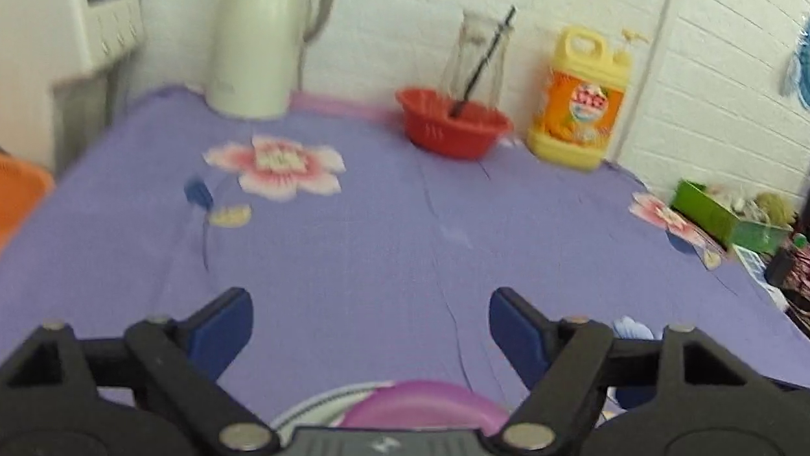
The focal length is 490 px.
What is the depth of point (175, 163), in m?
0.488
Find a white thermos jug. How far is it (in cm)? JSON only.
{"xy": [261, 29], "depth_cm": 62.2}
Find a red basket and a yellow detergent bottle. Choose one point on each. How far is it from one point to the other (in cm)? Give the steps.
Red basket: at (466, 137), depth ≈ 67.7 cm
Yellow detergent bottle: at (570, 132), depth ≈ 78.5 cm
Offset in the image plane ≈ 20.2 cm
Depth offset = 78.5 − 67.7 = 10.8 cm
Total distance = √(offset in the image plane² + depth offset²) = √(20.2² + 10.8²) = 22.9 cm
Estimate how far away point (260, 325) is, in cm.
31.2
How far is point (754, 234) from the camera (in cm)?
84.9
